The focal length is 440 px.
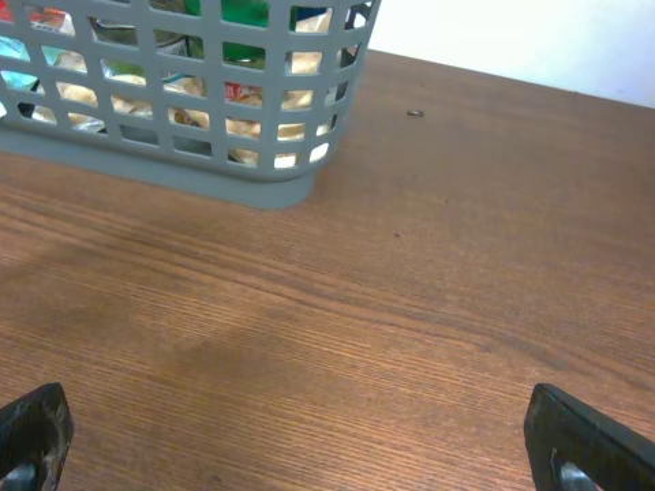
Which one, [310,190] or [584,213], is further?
[584,213]

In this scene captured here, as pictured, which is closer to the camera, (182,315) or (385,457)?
(385,457)

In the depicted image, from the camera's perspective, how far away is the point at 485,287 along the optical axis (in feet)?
1.022

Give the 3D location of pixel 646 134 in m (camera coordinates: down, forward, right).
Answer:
(-0.125, 0.512, 0.356)

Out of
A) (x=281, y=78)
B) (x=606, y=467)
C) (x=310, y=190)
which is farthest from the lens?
(x=310, y=190)

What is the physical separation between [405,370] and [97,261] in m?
0.202

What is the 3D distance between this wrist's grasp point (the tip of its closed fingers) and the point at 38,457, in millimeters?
51

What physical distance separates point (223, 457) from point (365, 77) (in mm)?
433

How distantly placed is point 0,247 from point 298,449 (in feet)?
0.736

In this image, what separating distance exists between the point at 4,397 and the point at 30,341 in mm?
32

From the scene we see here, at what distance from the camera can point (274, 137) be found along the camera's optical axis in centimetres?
27.4

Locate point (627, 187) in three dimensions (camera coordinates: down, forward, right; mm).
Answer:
(-55, 430, 281)

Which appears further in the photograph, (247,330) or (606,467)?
(247,330)

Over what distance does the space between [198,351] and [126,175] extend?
0.166 meters

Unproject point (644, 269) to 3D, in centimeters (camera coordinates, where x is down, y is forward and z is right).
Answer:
(1.8, 35.0, 24.2)

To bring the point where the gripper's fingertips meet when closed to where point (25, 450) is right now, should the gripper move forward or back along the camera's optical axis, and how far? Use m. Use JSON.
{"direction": "back", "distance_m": 0.019}

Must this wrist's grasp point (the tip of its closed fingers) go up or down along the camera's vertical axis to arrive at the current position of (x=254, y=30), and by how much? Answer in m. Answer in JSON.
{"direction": "up", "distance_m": 0.144}

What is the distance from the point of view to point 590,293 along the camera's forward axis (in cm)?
32.3

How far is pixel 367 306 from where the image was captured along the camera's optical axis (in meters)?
0.284

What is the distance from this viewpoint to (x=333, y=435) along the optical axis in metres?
0.224

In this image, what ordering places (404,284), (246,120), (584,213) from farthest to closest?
(584,213)
(404,284)
(246,120)

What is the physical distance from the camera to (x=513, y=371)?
26.7 cm

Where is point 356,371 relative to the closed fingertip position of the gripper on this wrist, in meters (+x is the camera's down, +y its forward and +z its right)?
(0.037, 0.156, 0.022)

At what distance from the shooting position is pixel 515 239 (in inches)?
13.83

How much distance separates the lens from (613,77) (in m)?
0.552

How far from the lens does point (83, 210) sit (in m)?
0.303

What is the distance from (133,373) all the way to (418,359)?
16.0cm
